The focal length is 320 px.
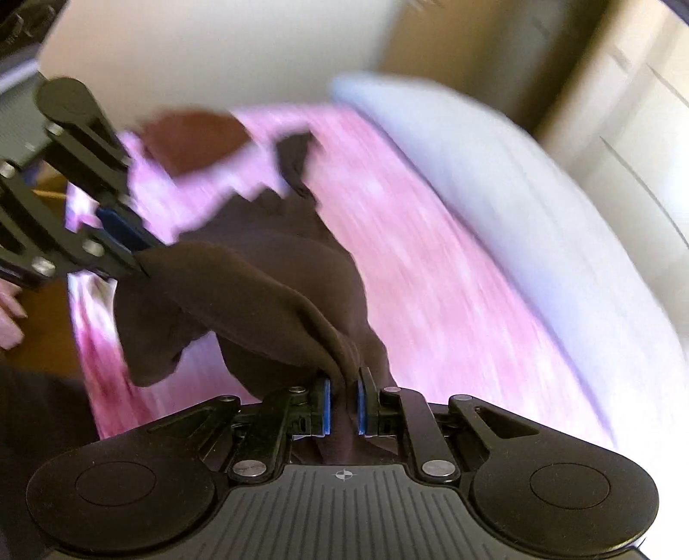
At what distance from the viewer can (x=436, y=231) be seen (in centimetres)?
69.5

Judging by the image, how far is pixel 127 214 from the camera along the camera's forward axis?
0.583 ft

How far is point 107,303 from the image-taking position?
41.4cm

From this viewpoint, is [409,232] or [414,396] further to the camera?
[409,232]

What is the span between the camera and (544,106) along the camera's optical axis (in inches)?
72.45

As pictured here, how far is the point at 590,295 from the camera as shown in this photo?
540 millimetres

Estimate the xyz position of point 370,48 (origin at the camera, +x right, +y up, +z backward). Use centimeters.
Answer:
(18.2, 154.5, -152.7)

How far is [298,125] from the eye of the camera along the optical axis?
0.768 m

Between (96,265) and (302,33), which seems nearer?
(96,265)

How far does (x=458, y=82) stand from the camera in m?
1.946

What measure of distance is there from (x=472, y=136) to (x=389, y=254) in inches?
18.05

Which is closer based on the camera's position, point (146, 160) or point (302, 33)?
point (146, 160)

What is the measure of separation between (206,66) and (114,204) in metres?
1.561

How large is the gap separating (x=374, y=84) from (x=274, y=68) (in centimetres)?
91.6

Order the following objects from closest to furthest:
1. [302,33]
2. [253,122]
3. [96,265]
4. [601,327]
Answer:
1. [96,265]
2. [601,327]
3. [253,122]
4. [302,33]

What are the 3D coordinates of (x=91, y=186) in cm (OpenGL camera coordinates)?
(-16.1, 7.3, -15.1)

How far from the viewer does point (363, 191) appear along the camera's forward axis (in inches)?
27.36

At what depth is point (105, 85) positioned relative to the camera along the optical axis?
0.916 meters

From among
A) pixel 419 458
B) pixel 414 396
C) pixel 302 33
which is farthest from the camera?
pixel 302 33

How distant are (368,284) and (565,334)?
430mm

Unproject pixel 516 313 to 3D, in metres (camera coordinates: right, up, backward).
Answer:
(0.382, -0.031, -0.625)

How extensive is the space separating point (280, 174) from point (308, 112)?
1.061ft

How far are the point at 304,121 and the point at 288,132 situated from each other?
0.083 metres
